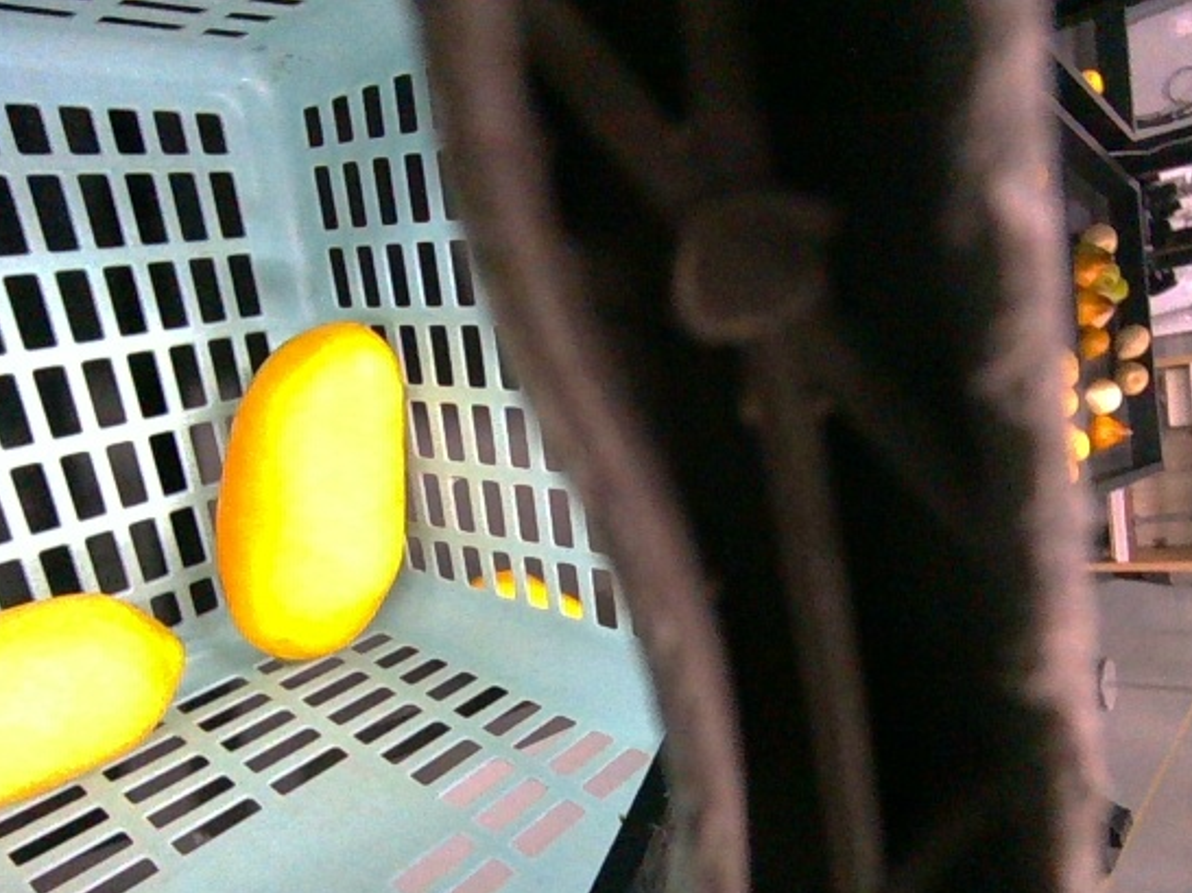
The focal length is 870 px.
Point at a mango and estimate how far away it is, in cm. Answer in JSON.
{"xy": [308, 490], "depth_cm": 28.1}
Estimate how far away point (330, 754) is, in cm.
28.2
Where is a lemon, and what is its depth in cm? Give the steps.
Location: (53, 697)
Edge pixels: (35, 603), (80, 774)
Apparent size = sqrt((80 - 35)**2 + (774 - 603)**2) = 177 px
Actual size ~ 5.1 cm
Distance from the camera = focal length * actual size / apparent size = 870 * 5.1 / 177 = 25.1 cm
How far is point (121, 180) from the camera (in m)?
0.270
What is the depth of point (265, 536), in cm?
27.9
